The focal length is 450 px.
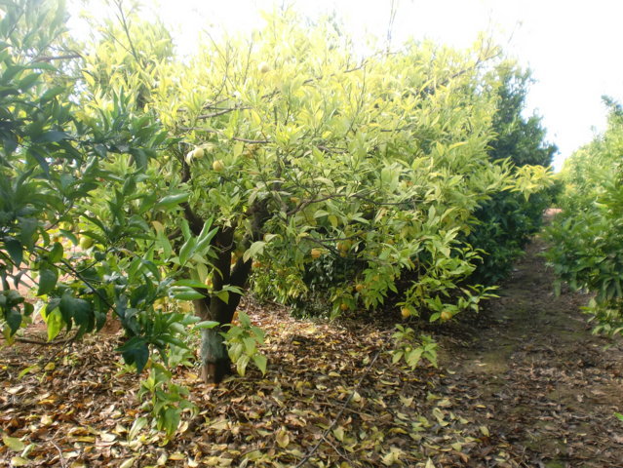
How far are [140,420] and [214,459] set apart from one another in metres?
0.51

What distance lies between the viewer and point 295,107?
256 centimetres

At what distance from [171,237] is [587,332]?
565cm

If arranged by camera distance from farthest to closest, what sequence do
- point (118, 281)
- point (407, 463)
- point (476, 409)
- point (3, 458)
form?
point (476, 409) > point (407, 463) > point (3, 458) > point (118, 281)

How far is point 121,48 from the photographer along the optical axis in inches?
116

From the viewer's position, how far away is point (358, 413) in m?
3.42

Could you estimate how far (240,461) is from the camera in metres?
2.68

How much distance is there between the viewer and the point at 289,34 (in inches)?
114

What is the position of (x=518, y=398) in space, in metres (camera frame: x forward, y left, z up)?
(4.10, -1.87, -1.48)

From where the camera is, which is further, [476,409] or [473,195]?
[476,409]

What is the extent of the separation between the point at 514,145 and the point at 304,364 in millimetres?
6232

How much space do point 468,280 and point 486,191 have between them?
13.1 ft

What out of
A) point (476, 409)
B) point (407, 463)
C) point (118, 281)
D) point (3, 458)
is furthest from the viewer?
point (476, 409)

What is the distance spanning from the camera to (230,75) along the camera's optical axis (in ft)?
8.79

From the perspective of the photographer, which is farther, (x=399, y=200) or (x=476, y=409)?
(x=476, y=409)

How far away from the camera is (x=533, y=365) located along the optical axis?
4879mm

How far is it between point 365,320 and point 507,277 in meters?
2.77

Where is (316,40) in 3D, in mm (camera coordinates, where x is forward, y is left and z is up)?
(3143, -34, 1340)

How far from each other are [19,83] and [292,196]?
182 cm

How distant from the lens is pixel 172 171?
268cm

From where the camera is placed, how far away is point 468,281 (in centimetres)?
673

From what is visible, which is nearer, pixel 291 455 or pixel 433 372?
pixel 291 455

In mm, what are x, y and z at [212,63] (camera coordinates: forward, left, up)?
(2799, 613, 1049)
